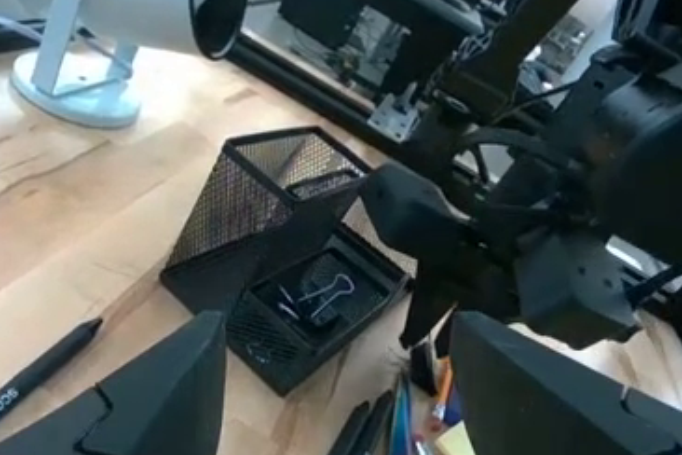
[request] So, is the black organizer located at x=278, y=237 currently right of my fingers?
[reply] no
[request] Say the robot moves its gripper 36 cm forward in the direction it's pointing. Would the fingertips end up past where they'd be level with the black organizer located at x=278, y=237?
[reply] yes
